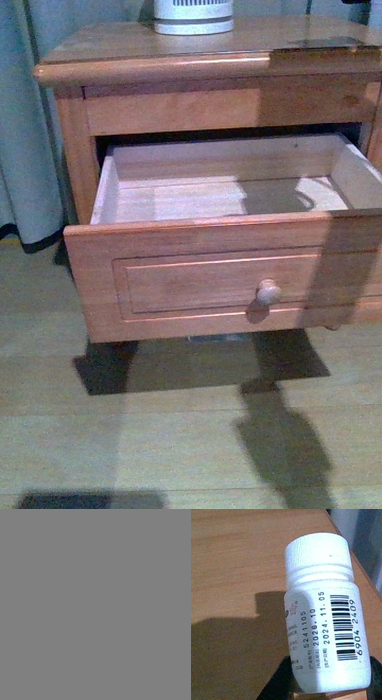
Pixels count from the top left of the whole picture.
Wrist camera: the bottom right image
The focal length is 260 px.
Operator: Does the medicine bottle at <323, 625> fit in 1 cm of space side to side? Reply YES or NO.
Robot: NO.
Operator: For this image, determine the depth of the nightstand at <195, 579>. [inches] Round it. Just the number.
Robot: 8
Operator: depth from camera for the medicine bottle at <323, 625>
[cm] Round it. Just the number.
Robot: 9
